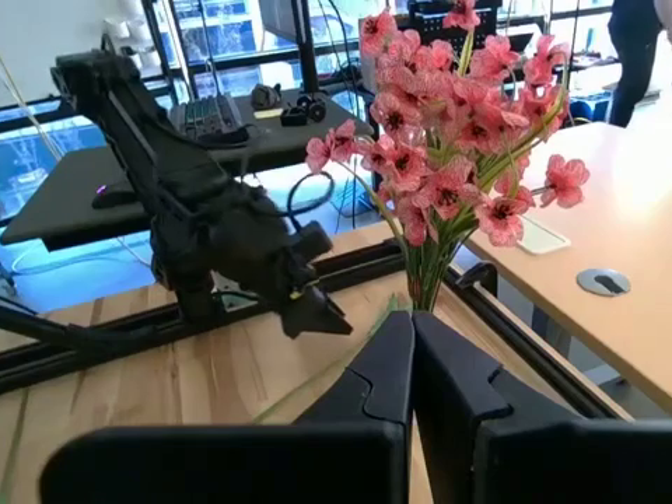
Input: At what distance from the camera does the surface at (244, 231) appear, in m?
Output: 0.462 metres.
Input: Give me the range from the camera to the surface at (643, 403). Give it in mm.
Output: I'd say 527 millimetres.
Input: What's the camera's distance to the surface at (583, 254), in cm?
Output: About 73.9 centimetres.
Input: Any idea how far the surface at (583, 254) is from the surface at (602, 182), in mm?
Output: It comes to 330 millimetres.
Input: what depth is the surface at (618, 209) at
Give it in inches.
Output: I'd estimate 33.7 inches.
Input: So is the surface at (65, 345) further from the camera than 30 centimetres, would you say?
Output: yes
